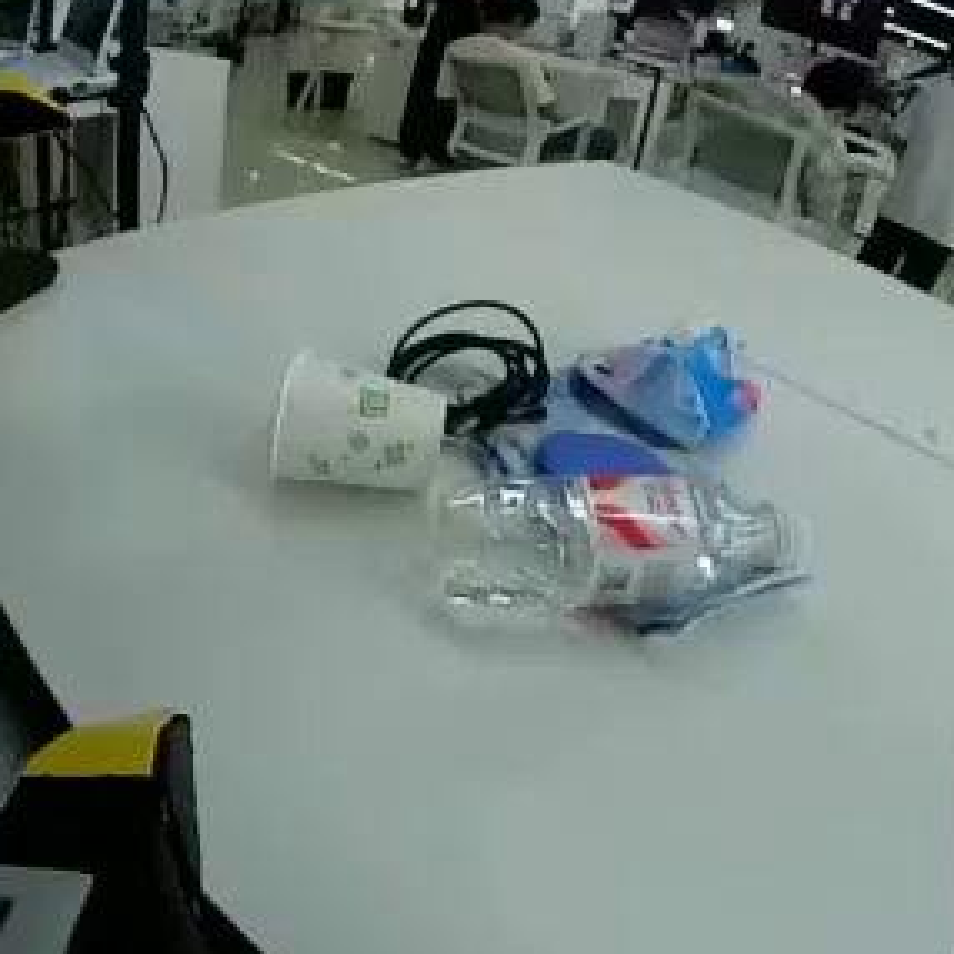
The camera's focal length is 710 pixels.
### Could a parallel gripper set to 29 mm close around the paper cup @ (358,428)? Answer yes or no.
no

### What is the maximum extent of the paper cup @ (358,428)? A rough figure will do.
about 8 cm

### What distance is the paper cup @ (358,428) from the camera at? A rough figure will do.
about 33 cm

